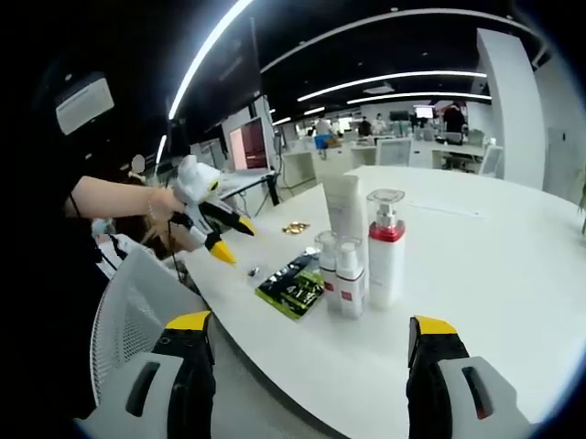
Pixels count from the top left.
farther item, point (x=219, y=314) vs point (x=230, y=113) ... Point (x=230, y=113)
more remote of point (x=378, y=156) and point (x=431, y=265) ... Point (x=378, y=156)
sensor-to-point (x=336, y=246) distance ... 0.215 meters
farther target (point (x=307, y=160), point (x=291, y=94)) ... Point (x=291, y=94)
